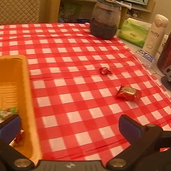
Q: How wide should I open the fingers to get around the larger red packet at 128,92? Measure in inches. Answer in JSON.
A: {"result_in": 1.5}
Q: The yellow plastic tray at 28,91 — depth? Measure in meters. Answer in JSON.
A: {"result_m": 0.305}
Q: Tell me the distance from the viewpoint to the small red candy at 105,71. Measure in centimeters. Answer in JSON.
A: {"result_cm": 48.6}
